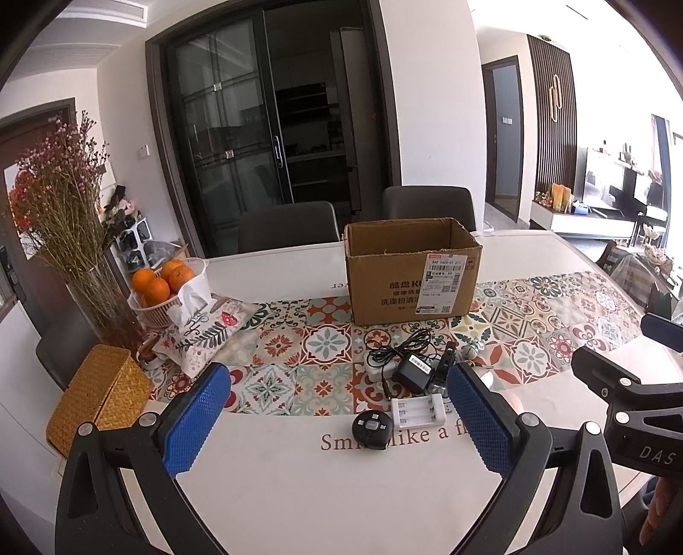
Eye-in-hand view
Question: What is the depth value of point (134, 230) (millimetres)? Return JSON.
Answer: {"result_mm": 1465}

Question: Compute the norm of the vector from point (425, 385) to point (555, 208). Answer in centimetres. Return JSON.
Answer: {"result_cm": 281.8}

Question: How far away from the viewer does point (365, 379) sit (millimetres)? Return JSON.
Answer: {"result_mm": 406}

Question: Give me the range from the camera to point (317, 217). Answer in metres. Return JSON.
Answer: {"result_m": 0.878}

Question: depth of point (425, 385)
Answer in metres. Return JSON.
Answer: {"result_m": 0.357}

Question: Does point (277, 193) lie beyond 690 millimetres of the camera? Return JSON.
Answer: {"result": true}

